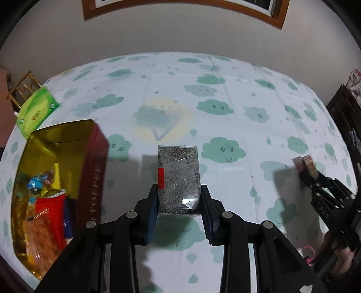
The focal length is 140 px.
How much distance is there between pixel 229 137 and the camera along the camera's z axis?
207 mm

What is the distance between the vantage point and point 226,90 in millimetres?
269

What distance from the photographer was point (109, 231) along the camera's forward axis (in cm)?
6.2

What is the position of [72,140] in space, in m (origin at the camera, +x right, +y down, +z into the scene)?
(-0.181, -0.022, 0.183)

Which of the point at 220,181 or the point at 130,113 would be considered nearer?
the point at 220,181

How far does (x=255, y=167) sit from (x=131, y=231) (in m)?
0.185

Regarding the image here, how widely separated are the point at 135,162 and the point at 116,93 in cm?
16.9

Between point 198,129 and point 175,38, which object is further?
point 175,38

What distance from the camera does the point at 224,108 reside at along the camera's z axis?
239 millimetres

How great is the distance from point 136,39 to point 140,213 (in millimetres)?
1148

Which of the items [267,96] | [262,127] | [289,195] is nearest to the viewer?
[289,195]

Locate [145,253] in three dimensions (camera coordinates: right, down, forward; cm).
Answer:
(-4.0, 11.4, 12.6)

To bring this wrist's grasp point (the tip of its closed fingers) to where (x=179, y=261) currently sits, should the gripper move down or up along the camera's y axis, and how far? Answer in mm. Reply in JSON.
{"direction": "down", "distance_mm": 88}

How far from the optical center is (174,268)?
11.9 centimetres

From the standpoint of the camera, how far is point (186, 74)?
29.2 cm

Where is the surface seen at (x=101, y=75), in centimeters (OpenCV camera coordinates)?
(-21.9, -21.5, 29.5)

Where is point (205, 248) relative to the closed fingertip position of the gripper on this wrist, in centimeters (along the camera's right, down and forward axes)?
(3.0, 7.5, 0.1)

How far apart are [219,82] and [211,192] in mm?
247

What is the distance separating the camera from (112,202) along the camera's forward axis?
0.152 meters

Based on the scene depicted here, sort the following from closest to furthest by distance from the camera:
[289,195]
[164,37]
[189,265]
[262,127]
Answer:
1. [189,265]
2. [289,195]
3. [262,127]
4. [164,37]

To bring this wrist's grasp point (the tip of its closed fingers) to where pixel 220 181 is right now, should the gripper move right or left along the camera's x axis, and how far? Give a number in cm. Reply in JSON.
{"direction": "right", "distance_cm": 5.3}

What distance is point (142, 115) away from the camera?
0.724 feet

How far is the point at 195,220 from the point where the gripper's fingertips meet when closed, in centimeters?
5.1

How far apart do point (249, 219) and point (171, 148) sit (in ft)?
0.441

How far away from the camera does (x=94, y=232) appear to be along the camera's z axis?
0.054m

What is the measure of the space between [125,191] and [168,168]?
86 mm

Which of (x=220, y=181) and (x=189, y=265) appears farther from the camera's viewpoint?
(x=220, y=181)
